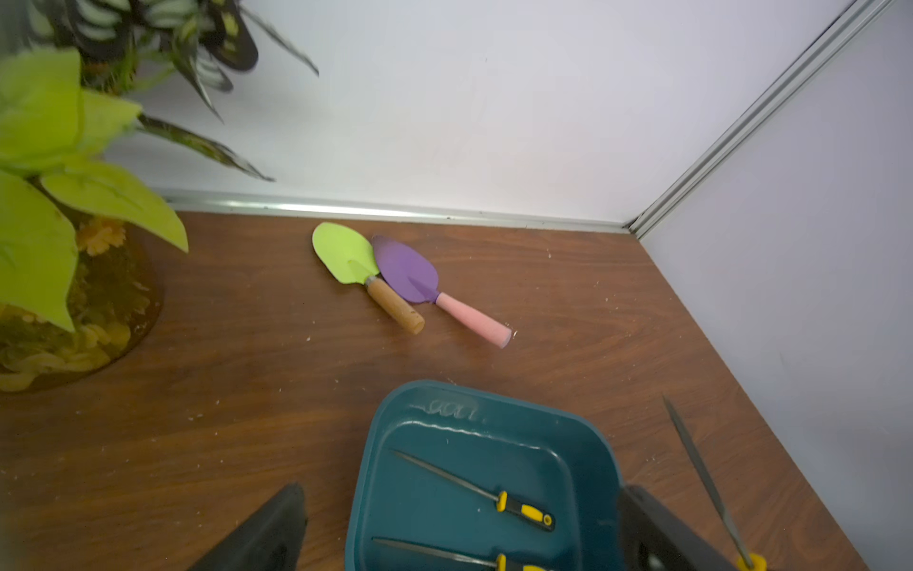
fingertips to the purple trowel at (410, 274), forward component along the approach axis only, in centimeters? -> 33.5
Would the hand remain short of the teal storage box at (518, 447) following a 8 cm forward move along its axis? -> Yep.
Relative to the hand, does the teal storage box at (518, 447) fall on the left or right? -> right
